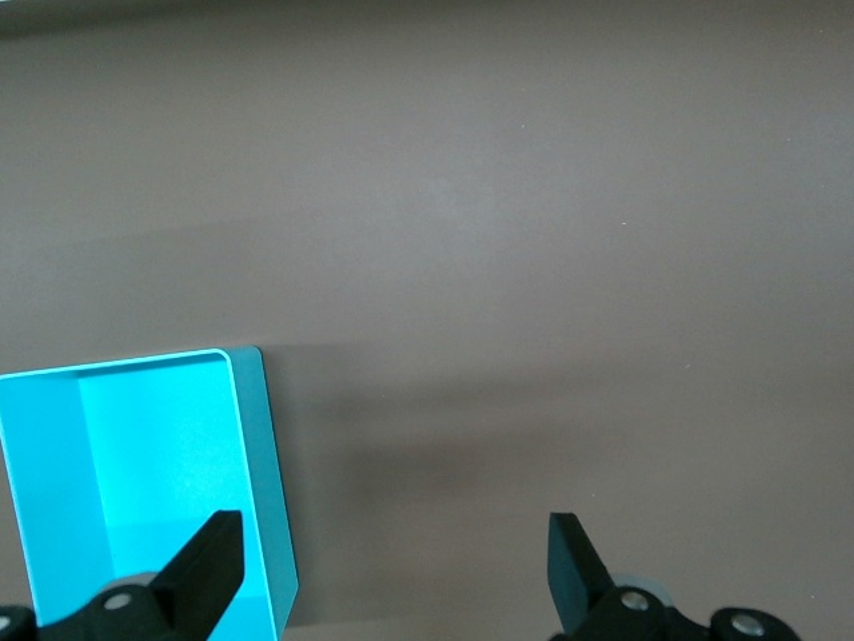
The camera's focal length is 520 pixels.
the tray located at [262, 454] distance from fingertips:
42 cm
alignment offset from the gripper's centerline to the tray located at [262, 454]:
left by 17 cm; down by 11 cm
